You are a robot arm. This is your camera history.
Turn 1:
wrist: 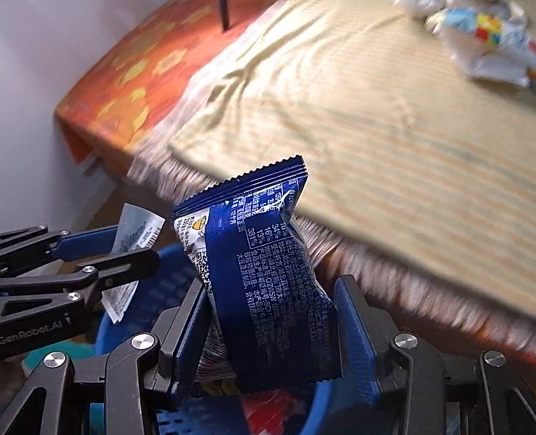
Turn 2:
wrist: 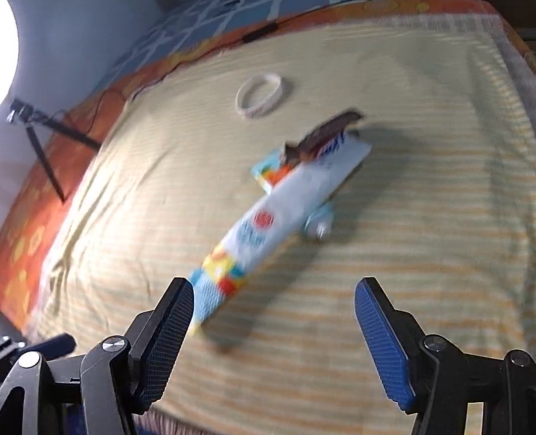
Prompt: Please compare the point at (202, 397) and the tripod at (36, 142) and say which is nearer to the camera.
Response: point at (202, 397)

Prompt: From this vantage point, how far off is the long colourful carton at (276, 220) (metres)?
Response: 0.228

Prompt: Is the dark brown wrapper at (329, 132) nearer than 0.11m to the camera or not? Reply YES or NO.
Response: NO

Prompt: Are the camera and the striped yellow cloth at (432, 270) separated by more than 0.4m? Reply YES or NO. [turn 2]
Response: NO

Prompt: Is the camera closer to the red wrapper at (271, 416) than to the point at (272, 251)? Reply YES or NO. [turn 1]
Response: NO

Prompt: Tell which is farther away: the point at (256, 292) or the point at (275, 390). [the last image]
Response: point at (256, 292)

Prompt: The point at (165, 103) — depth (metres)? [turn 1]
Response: 0.370

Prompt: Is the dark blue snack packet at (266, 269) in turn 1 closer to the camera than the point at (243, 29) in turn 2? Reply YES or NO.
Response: YES

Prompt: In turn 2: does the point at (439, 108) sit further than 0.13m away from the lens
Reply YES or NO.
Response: YES

